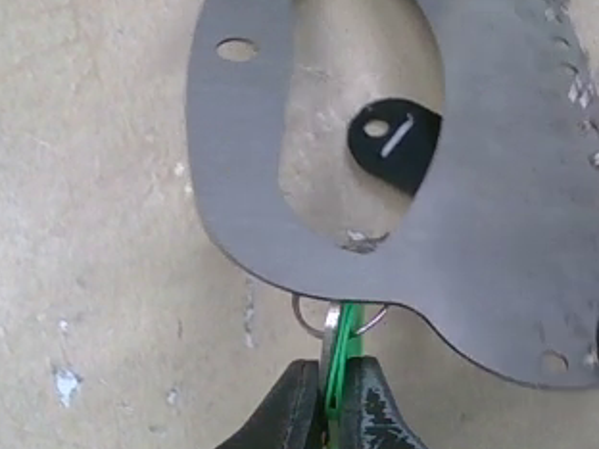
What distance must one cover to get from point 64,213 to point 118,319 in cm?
2.7

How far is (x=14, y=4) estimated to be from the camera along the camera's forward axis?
205 mm

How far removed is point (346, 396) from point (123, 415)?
7.4 cm

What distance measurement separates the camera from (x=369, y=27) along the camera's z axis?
0.681 feet

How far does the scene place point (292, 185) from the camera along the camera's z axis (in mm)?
195

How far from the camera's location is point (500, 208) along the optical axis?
0.441 feet

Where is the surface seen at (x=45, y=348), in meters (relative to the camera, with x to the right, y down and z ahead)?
(-0.054, 0.026, 0.181)

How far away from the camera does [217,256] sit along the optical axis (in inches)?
7.43

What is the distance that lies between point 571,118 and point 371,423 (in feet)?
0.236

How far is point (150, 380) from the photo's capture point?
18.0 cm

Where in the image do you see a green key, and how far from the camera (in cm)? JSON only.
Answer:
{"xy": [342, 344], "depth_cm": 13.3}

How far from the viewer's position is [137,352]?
0.182 metres

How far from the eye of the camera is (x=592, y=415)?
0.595 ft

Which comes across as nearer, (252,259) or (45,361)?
(252,259)

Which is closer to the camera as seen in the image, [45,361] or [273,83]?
[273,83]

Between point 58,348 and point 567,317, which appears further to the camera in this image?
point 58,348

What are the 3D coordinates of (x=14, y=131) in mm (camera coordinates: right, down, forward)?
(-64, -21, 196)

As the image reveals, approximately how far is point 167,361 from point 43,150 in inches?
2.23
